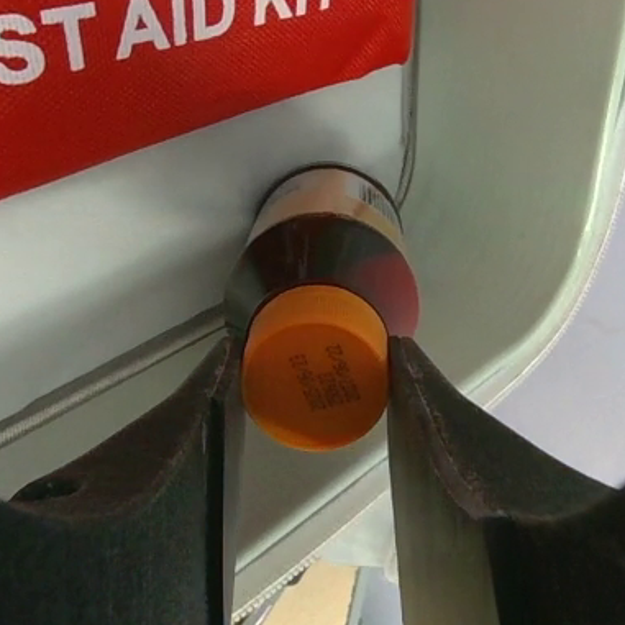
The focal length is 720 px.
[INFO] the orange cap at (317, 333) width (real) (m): 0.025
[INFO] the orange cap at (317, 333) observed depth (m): 0.123
